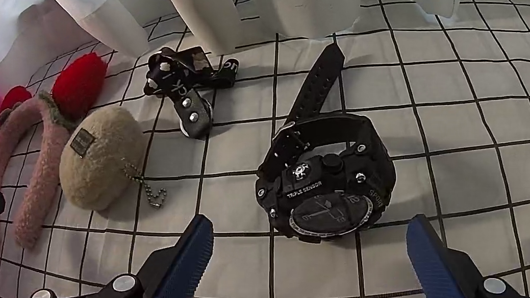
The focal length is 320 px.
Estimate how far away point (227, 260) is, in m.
0.167
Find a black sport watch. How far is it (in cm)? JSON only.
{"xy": [326, 191], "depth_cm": 12.7}
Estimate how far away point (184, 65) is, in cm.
20.3
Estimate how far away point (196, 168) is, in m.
0.200
